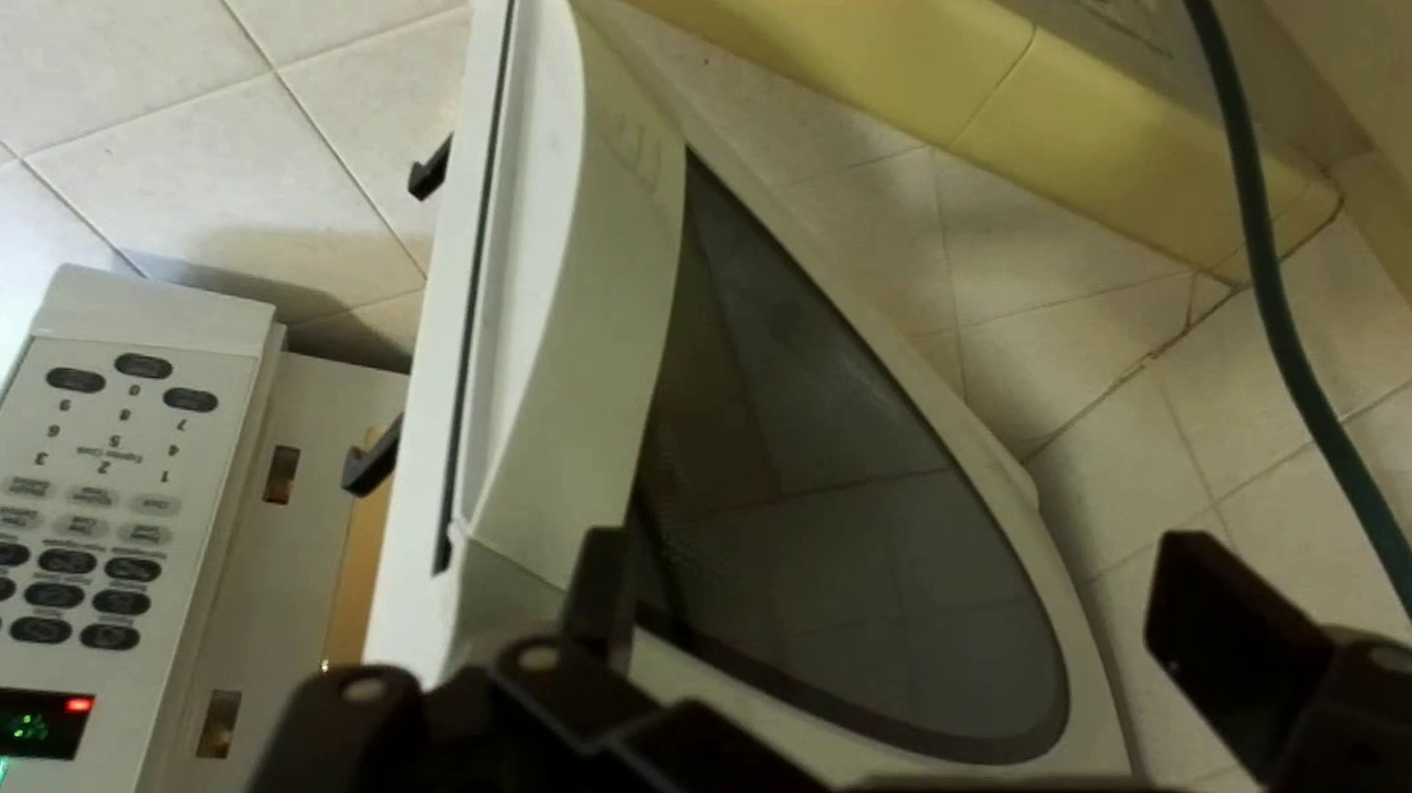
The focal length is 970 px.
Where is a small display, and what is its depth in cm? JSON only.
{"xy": [5, 726], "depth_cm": 27.5}
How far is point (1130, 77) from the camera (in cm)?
36.0
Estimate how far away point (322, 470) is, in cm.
39.2
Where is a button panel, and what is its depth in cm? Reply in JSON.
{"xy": [71, 557], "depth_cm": 30.8}
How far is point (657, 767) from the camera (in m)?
0.089
